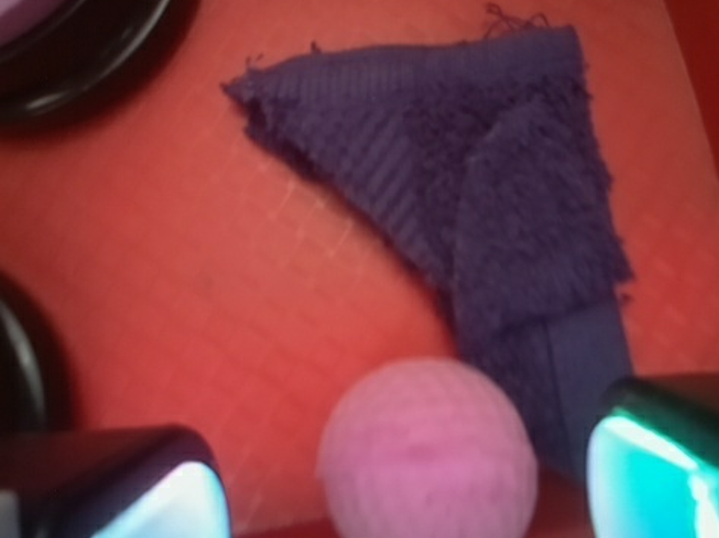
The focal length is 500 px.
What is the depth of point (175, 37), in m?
0.12
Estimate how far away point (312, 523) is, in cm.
11.1
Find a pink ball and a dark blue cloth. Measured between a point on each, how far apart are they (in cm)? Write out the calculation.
Pink ball: at (430, 471), depth ≈ 7.9 cm
Dark blue cloth: at (484, 208), depth ≈ 10.3 cm
Offset in the image plane ≈ 4.6 cm
Depth offset = 10.3 − 7.9 = 2.4 cm
Total distance = √(offset in the image plane² + depth offset²) = √(4.6² + 2.4²) = 5.2 cm
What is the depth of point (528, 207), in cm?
10.3
